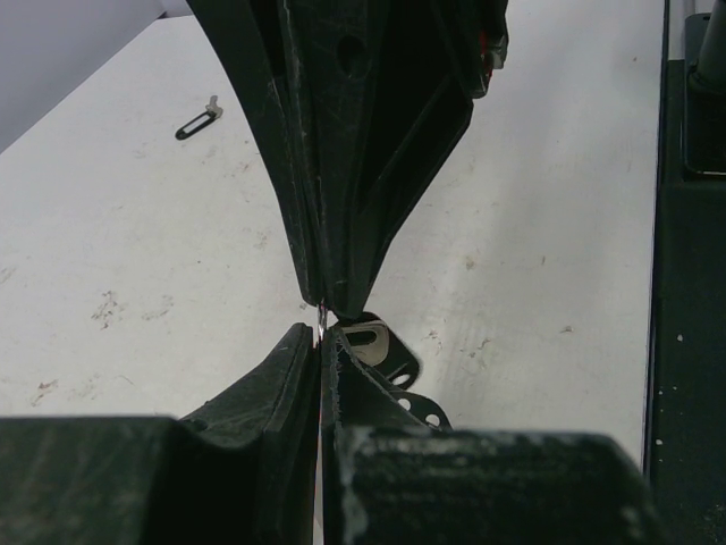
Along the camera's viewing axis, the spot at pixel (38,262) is 419 millimeters out.
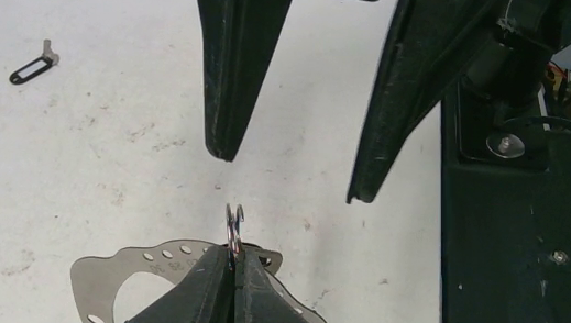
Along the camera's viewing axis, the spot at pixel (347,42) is 524 millimeters out.
